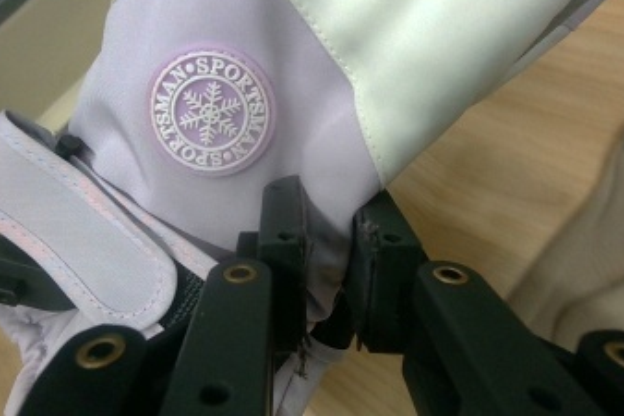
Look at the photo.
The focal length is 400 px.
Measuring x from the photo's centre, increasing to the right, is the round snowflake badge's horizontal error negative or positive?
negative
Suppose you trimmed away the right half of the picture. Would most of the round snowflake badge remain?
yes
